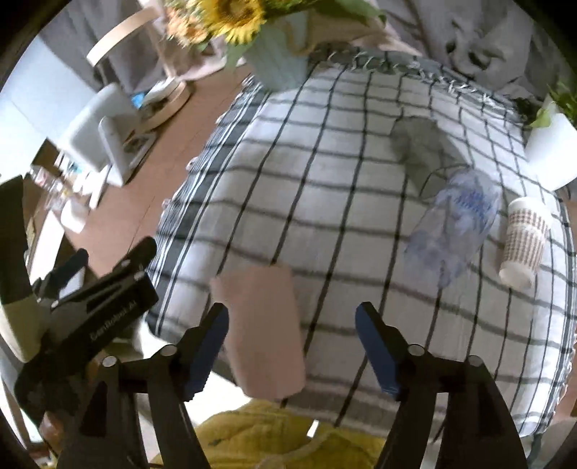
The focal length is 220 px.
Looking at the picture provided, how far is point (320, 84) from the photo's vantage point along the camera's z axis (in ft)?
1.086

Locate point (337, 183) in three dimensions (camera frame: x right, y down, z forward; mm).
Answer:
(54, -77, 254)

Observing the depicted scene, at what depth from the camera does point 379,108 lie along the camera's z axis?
0.944ft

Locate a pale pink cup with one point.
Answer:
[263,332]

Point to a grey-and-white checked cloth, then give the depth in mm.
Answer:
(325, 202), 248 mm

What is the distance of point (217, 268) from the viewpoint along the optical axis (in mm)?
247

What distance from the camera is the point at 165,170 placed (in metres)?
0.335

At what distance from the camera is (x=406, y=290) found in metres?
0.201

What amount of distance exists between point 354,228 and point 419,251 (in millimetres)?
79

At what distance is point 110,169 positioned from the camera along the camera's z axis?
1.206 ft

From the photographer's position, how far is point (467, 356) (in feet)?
0.525

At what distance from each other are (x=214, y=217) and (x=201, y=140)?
0.178 meters

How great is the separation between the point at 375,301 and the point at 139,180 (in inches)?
17.60

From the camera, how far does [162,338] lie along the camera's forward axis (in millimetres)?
233

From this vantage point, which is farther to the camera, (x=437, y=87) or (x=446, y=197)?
(x=437, y=87)

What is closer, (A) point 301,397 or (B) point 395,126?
(A) point 301,397

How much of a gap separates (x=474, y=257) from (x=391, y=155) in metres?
0.166

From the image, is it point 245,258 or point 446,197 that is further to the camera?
point 245,258

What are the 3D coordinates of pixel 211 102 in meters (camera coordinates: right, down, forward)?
(-0.173, -0.316, 0.385)
